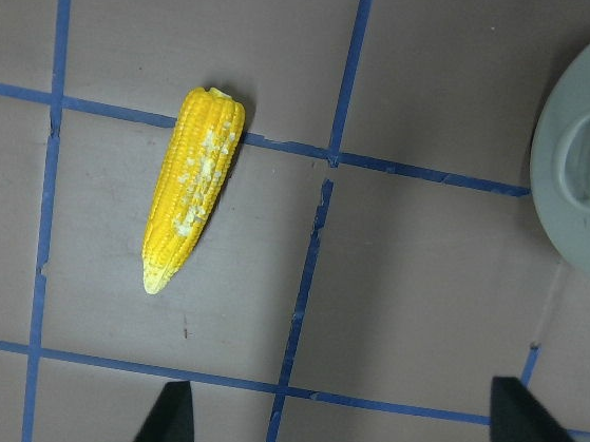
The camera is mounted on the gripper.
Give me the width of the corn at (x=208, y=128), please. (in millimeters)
47 mm
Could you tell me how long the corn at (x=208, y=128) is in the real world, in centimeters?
18.0 cm
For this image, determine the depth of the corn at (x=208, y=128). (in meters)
0.374 m
